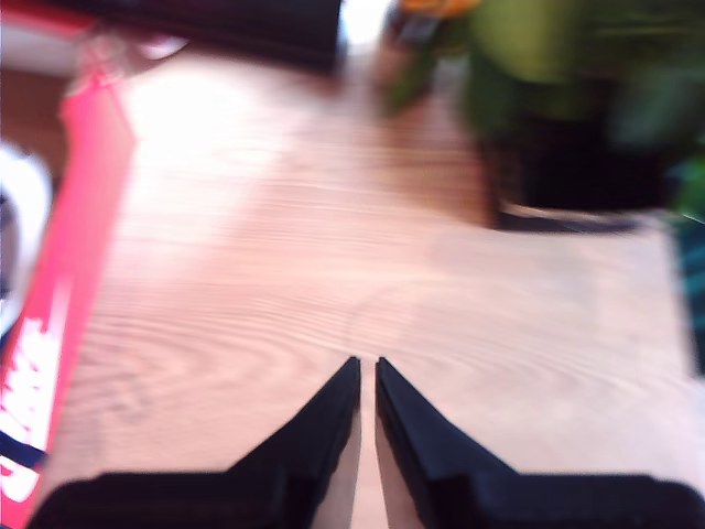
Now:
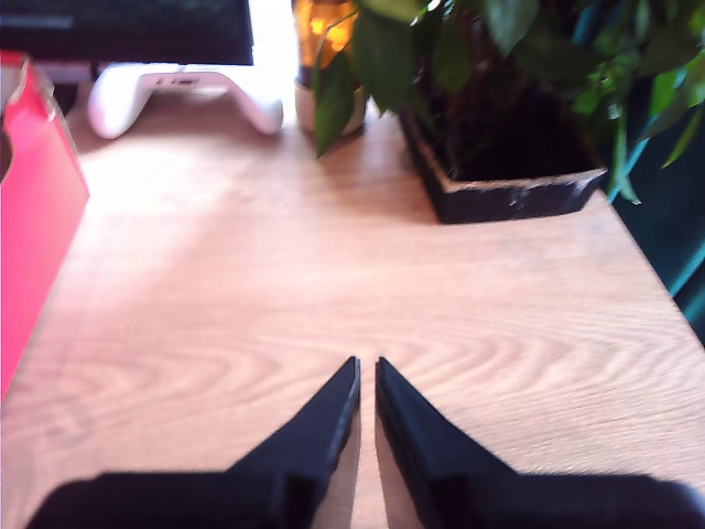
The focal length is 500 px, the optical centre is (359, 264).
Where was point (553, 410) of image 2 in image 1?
[554, 447]
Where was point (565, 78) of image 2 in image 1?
[670, 129]
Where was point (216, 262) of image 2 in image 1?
[265, 244]
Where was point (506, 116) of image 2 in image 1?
[590, 114]
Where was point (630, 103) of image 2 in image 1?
out of view
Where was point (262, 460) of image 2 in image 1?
on the gripper
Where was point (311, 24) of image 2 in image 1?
out of view
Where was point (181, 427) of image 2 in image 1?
[229, 417]
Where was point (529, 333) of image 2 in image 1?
[551, 366]
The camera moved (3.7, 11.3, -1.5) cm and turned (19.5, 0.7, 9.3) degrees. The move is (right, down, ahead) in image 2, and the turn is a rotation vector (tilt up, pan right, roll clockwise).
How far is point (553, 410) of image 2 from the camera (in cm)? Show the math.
Match in image 1: (554, 447)
Lens distortion: small
Without the rotation = (554, 447) rotated by (-19.5, -0.7, -9.3) degrees = (633, 630)
Shift in y = 630 - 410 = 220 px
Pixels from centre = 630 - 264 = 366 px
Depth = (focal length * move down - pixels from centre * move ahead) / shift = (500 * 11.3 - 366 * (-1.5)) / 220 = (5650 - (-549)) / 220 = 6199 / 220 = 28.2 cm
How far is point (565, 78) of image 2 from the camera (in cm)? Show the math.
Match in image 1: (670, 129)
Lens distortion: small
Without the rotation = (670, 129) rotated by (-19.5, -0.7, -9.3) degrees = (636, 257)
Shift in y = 257 - 78 = 179 px
Pixels from centre = 257 - 264 = -7 px
Depth = (focal length * move down - pixels from centre * move ahead) / shift = (500 * 11.3 - (-7) * (-1.5)) / 179 = (5650 - 10.5) / 179 = 5639.5 / 179 = 31.5 cm
